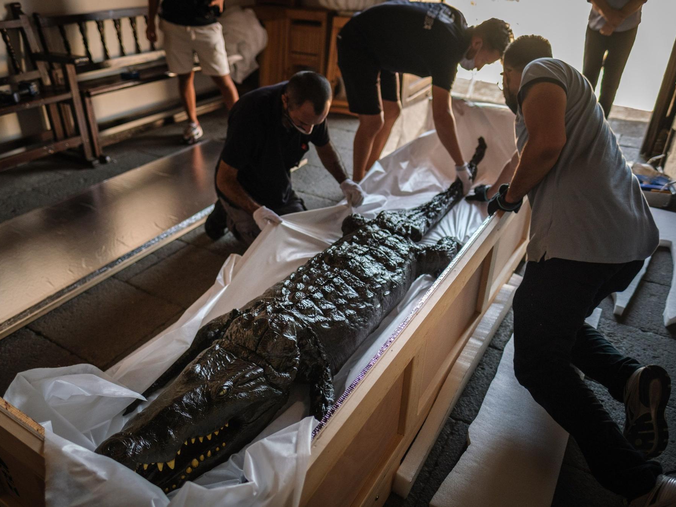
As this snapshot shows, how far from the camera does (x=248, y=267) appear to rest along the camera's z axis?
2455 millimetres

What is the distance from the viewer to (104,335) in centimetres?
247

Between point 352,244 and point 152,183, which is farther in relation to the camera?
point 152,183

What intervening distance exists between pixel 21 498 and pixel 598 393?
2.20m

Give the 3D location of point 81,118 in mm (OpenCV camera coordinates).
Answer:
(-1968, -1038, 4030)

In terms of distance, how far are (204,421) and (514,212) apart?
1707 mm

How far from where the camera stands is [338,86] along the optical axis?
573 cm

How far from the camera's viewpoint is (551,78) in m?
1.74

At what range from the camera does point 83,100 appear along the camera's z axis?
4.02 meters

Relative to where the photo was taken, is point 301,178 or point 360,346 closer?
point 360,346

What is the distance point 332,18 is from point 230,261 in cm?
378

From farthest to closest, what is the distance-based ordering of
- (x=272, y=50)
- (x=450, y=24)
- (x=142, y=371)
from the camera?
1. (x=272, y=50)
2. (x=450, y=24)
3. (x=142, y=371)

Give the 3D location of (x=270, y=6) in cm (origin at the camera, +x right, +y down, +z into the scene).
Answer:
(-73, -266, 569)

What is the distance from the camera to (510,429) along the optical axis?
6.67ft

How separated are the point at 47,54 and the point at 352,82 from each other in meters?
2.28

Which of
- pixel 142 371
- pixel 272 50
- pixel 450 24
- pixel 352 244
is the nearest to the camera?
pixel 142 371

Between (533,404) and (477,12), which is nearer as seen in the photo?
(533,404)

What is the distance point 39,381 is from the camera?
1.63m

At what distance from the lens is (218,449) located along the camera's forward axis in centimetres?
153

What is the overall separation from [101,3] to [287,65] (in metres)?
1.97

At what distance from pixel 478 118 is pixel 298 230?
1674 millimetres

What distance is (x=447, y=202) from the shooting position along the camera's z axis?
300 centimetres

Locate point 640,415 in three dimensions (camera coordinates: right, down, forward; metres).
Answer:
(1.01, 0.54, 1.81)
